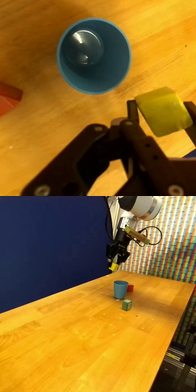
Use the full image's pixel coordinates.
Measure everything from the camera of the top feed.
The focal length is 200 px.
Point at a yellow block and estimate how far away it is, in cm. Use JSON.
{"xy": [165, 112], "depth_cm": 15.0}
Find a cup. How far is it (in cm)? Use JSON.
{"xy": [117, 57], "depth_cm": 23.8}
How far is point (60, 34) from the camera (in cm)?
24.9
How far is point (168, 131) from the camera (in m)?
0.149
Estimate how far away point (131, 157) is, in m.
0.102
